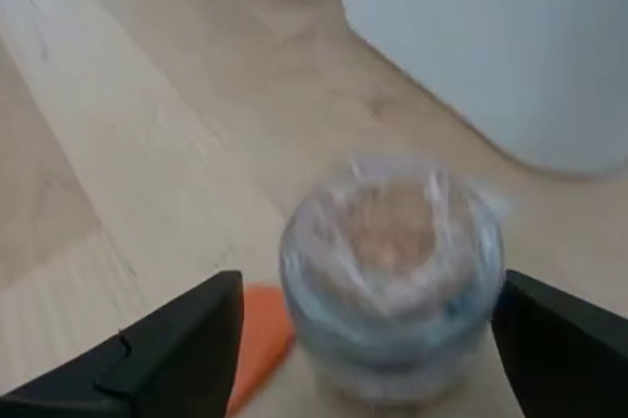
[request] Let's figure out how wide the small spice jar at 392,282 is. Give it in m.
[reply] 0.04
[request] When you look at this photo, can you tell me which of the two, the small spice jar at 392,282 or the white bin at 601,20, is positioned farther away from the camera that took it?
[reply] white bin
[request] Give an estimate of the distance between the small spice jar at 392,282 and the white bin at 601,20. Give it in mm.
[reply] 71
